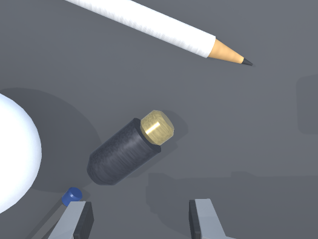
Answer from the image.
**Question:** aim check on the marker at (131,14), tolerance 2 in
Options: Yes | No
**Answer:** No

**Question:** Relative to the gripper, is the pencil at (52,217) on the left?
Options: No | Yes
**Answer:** Yes

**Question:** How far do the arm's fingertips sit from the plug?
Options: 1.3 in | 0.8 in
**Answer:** 1.3 in

